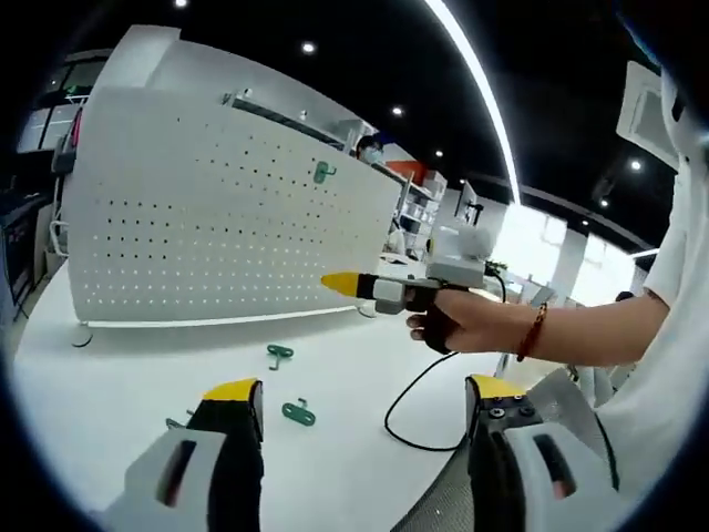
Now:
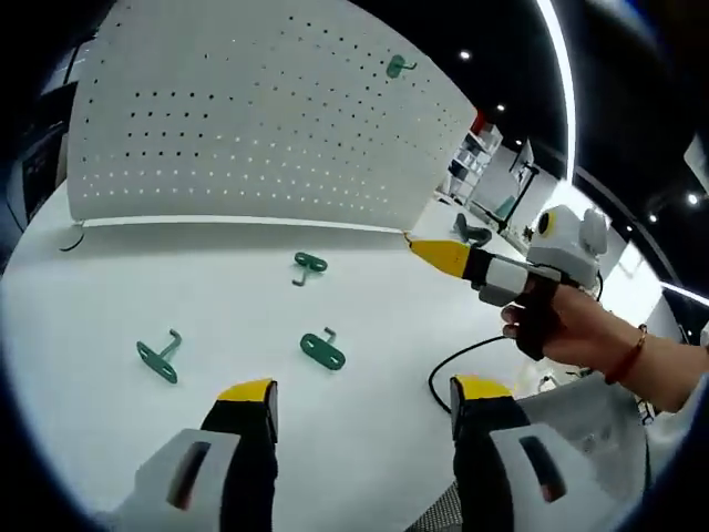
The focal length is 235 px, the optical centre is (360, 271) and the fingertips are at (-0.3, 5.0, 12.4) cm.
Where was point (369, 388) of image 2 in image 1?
[337, 435]
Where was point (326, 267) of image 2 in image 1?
[293, 353]
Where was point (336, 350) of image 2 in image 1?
[308, 412]
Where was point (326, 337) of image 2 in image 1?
[300, 404]
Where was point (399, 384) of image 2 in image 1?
[361, 428]
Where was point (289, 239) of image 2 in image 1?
[261, 336]
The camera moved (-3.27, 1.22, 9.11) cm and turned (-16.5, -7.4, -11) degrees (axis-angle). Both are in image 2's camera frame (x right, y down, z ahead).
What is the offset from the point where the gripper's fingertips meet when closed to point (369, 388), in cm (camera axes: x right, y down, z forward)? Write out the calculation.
Match in image 1: (337, 435)
Lens distortion: too large to triangulate
Depth ≈ 20.3 cm
Right of the camera ≈ 0.9 cm
Down from the camera ≈ 11.1 cm
Offset = (right, down, depth) − fingertips = (0.9, 11.1, 20.3) − (-0.3, 5.0, 12.4) = (1.2, 6.1, 7.9) cm
Is that point where the fingertips would close? no
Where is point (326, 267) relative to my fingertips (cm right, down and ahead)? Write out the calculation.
Match in image 1: (293, 353)
Lens distortion: small
Corrected for the turn = (293, 353) rotated by (16.5, 7.4, 11) degrees = (320, 271)
Shift in x = 320 − 326 = -6 px, too small to triangulate
Depth ≈ 30.5 cm
Right of the camera = (x − centre x) × depth / focal length = (326 − 360) × 30.5 / 235 = -4.4 cm
Down from the camera = (y − centre y) × depth / focal length = (267 − 271) × 30.5 / 235 = -0.5 cm
Offset = (right, down, depth) − fingertips = (-4.4, -0.5, 30.5) − (-0.3, 5.0, 12.4) = (-4.1, -5.5, 18.1) cm
Is that point where the fingertips would close? no
